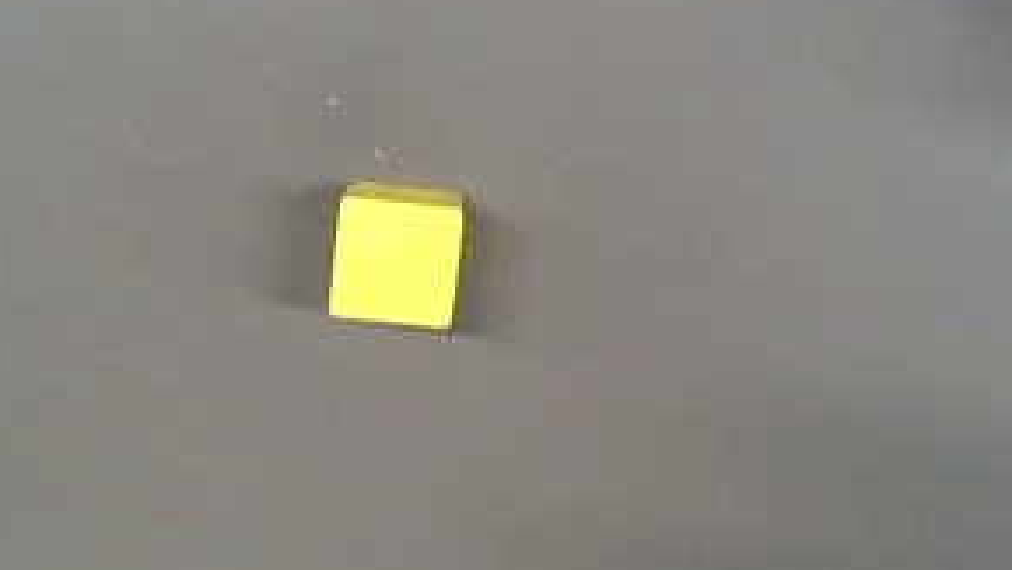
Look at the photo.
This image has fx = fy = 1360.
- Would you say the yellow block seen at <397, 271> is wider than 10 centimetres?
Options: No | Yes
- No
